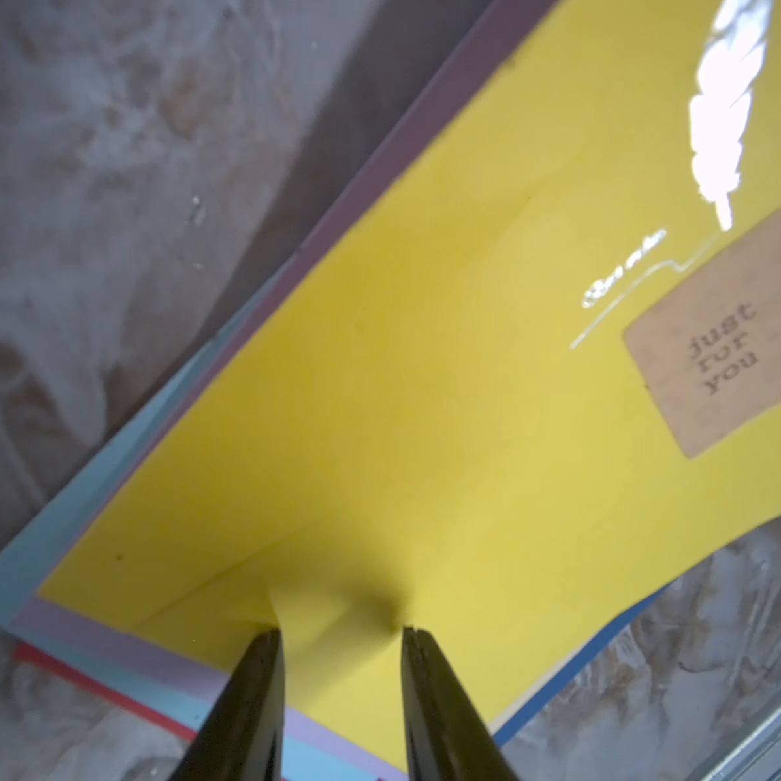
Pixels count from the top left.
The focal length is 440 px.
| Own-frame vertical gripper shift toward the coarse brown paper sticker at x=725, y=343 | Up |
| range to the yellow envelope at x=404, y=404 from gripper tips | 54 mm |
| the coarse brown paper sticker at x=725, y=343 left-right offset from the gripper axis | Right: 76 mm |
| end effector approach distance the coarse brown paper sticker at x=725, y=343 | 21 mm |
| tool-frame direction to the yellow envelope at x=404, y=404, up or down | Up |
